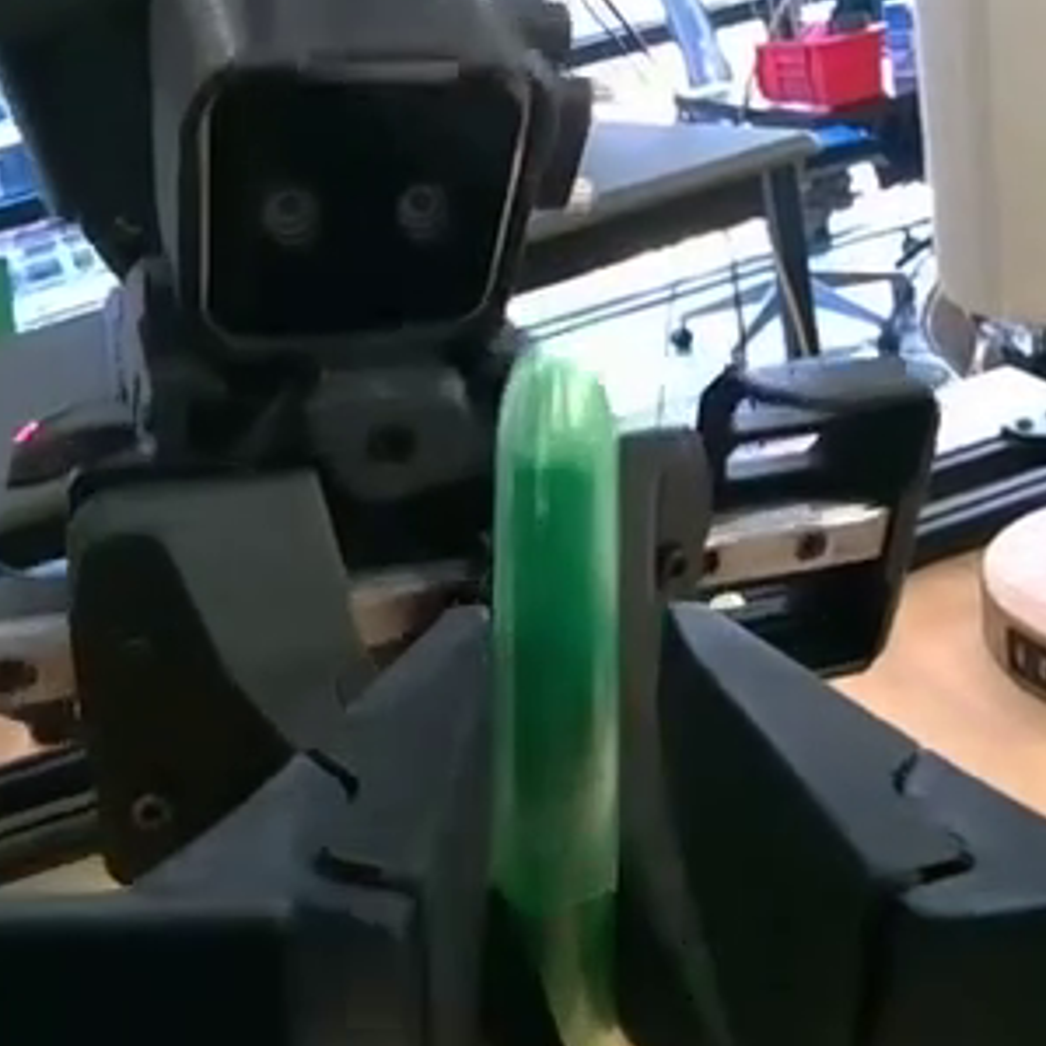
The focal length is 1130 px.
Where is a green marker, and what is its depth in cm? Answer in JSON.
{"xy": [554, 624], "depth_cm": 8.8}
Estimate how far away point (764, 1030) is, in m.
0.079
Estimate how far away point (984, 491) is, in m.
0.604
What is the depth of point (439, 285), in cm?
16.4
